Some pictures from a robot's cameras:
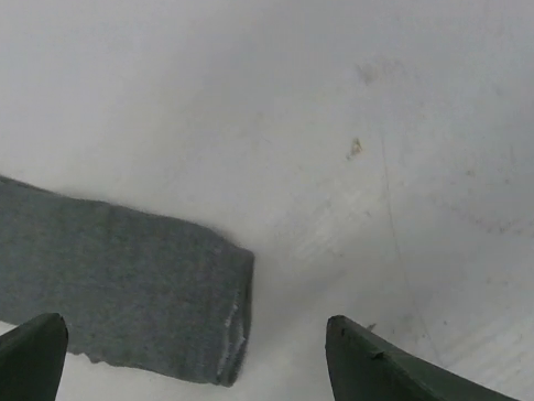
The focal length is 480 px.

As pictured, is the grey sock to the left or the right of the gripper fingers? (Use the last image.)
Left

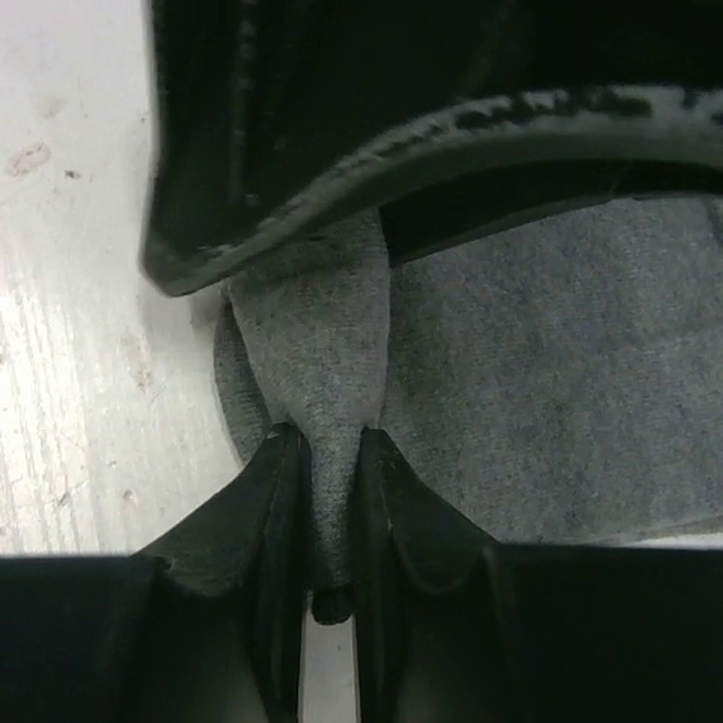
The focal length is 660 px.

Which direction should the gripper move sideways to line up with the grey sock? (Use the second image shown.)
Right

